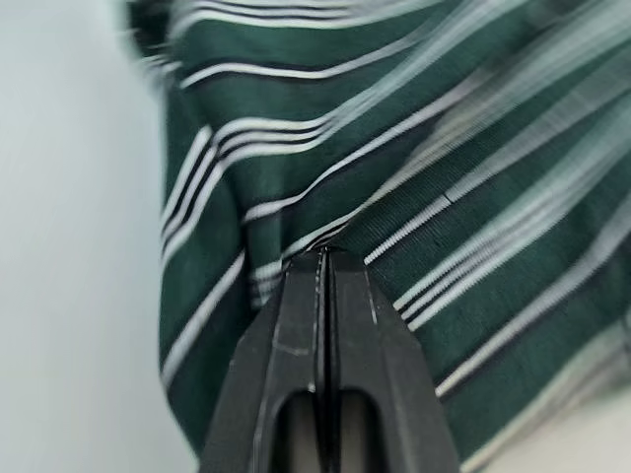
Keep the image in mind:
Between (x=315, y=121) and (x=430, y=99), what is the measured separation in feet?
0.13

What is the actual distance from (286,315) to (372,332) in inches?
0.71

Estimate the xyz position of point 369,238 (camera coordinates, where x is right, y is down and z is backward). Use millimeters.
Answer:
(16, -3, -94)

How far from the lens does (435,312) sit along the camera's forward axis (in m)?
0.09

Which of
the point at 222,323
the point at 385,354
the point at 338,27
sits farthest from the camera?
the point at 338,27

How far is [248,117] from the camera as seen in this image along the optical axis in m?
0.10

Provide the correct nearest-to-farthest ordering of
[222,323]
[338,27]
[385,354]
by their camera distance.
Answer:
1. [385,354]
2. [222,323]
3. [338,27]

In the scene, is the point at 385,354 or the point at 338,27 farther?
the point at 338,27

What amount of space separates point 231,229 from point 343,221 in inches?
1.37

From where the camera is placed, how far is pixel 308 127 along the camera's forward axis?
101 mm

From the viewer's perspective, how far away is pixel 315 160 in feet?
0.33

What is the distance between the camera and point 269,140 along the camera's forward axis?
0.10 meters

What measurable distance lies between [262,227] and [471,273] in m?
0.06

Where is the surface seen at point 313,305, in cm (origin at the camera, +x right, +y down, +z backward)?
(-0.1, 1.2, -6.5)

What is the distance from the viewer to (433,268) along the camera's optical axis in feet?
0.30

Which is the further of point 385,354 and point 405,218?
point 405,218

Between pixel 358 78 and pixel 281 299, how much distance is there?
8.6 cm

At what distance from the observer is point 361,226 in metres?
0.10

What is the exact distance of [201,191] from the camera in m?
0.09

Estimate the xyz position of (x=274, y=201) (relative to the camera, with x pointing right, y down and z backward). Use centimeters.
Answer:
(-1.4, -1.5, -9.3)

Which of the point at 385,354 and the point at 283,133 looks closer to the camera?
the point at 385,354

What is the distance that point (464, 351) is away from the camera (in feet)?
0.27

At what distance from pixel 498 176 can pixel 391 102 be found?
0.04 meters
